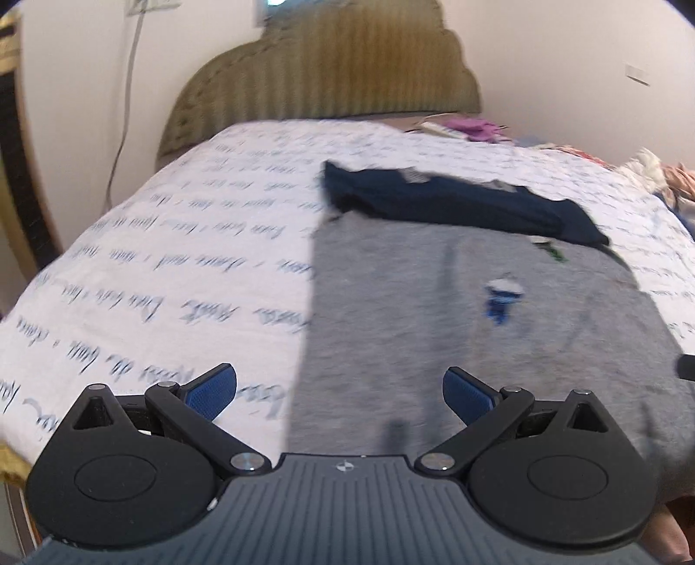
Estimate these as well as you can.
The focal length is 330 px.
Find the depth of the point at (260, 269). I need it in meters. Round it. 0.27 meters
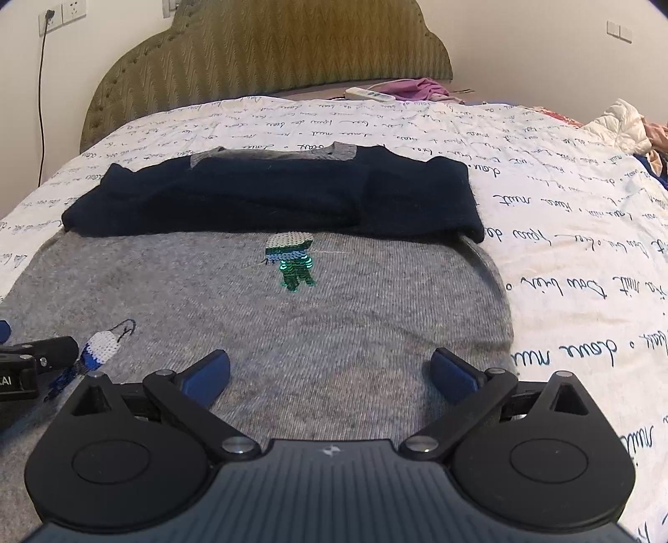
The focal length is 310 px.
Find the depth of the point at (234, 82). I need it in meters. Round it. 0.89 meters
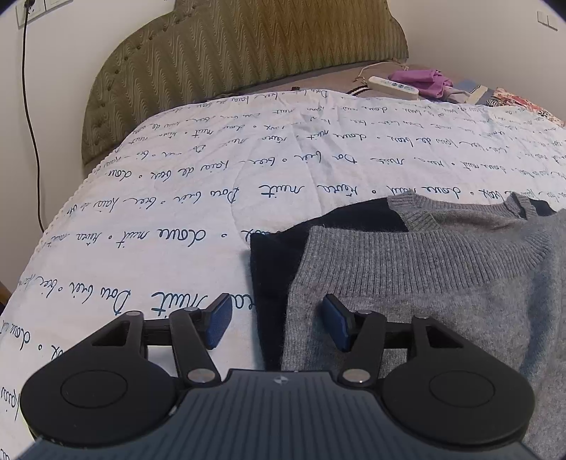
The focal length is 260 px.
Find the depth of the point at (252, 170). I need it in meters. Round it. 0.29 meters
